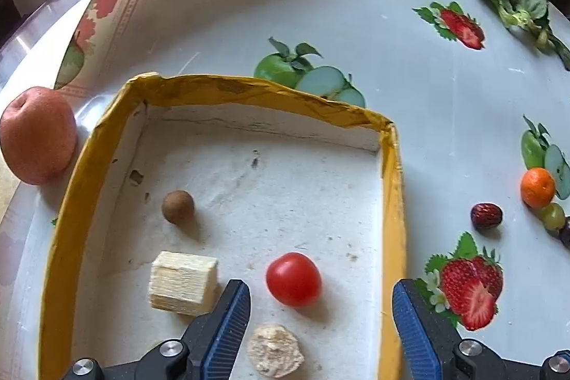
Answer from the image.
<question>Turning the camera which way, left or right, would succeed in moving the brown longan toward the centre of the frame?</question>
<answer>left</answer>
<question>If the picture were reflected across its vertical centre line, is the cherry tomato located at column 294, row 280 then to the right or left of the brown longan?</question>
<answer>left</answer>
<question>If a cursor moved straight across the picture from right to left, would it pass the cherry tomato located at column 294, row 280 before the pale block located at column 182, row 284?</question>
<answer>yes</answer>
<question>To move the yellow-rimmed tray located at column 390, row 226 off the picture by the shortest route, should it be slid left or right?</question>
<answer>right</answer>
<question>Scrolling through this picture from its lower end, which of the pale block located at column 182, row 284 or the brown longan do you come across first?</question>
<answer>the pale block</answer>
